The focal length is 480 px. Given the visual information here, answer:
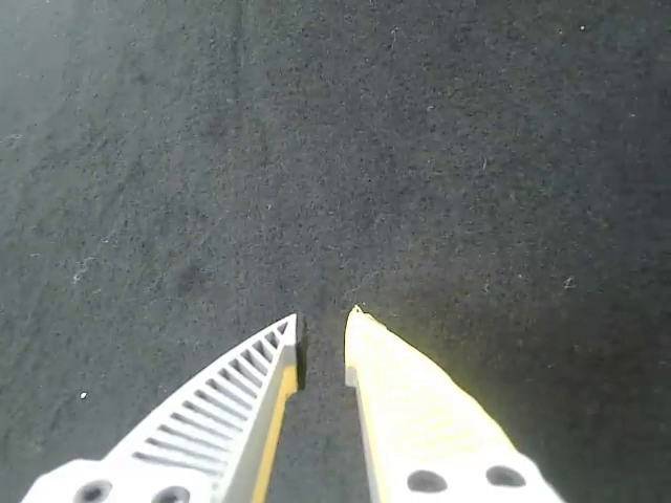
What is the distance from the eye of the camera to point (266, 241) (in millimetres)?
182

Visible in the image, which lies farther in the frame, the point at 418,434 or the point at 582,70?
the point at 582,70

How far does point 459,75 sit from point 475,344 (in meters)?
0.099

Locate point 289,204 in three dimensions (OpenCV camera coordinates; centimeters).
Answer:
(-1.3, -1.6, 18.4)

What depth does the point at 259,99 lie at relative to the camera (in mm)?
204

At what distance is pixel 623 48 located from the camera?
0.165 meters

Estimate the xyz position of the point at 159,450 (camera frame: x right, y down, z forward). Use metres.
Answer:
(-0.028, 0.035, 0.081)

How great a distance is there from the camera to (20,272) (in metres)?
0.215

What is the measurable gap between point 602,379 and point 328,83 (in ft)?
0.470

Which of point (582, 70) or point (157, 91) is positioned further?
point (157, 91)

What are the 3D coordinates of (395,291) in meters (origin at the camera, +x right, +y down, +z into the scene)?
(0.024, 0.016, 0.162)

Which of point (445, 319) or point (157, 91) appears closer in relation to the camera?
point (445, 319)

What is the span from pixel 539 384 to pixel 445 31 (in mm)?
133

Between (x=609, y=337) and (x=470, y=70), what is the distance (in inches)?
4.10

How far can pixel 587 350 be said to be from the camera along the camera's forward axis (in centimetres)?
14.0

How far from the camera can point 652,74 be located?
15.9 cm

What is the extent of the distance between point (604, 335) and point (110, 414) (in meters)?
0.172

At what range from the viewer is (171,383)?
177 mm

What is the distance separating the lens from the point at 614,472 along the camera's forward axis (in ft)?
0.425

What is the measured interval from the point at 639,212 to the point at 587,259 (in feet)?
0.071

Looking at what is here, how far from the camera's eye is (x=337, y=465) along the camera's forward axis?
0.151 m

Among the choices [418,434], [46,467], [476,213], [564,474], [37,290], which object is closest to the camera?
[418,434]

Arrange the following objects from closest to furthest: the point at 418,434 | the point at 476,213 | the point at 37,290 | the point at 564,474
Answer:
the point at 418,434, the point at 564,474, the point at 476,213, the point at 37,290
